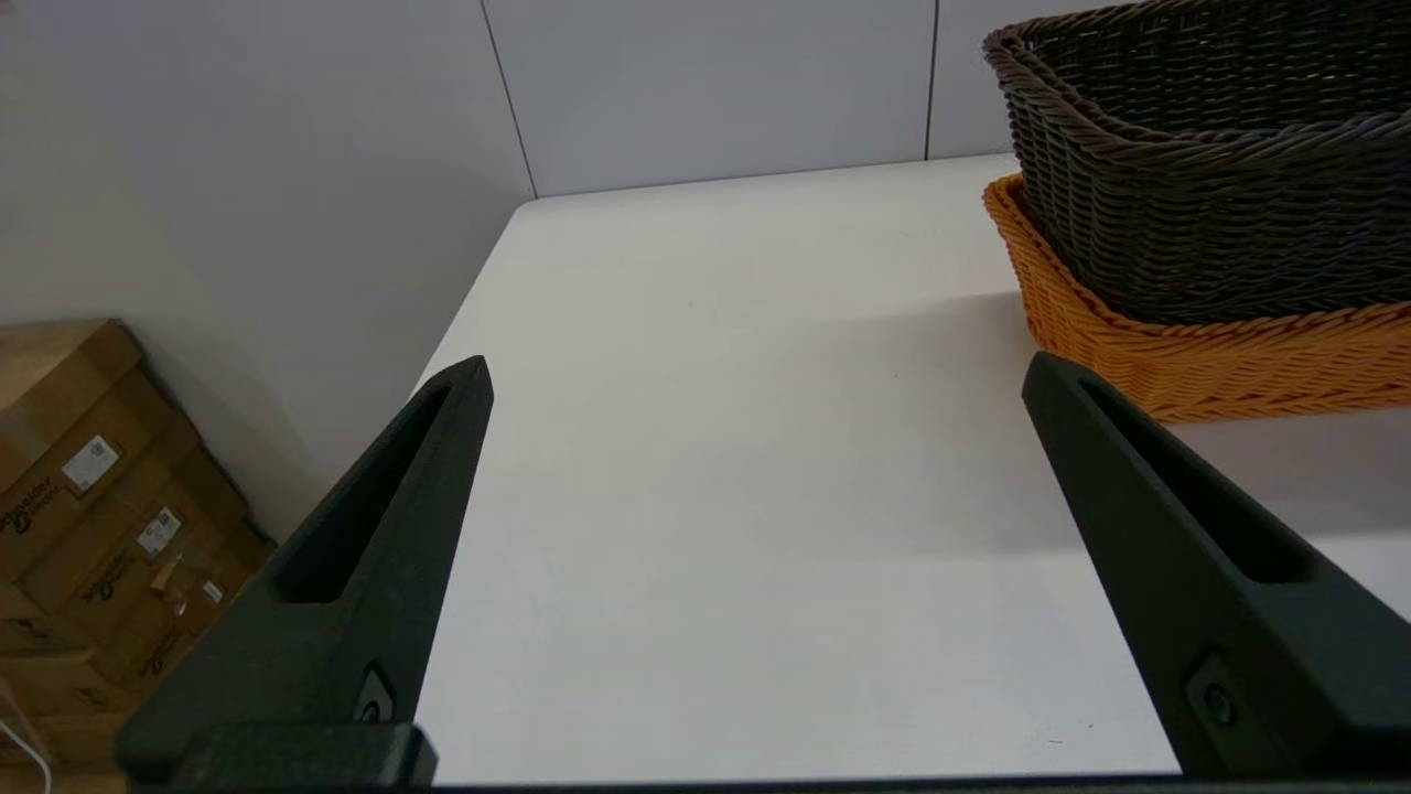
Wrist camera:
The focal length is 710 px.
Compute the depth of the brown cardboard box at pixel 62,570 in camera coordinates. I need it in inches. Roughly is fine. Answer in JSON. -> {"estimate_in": 32}
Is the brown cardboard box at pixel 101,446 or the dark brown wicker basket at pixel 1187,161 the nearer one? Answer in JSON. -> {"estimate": "dark brown wicker basket"}
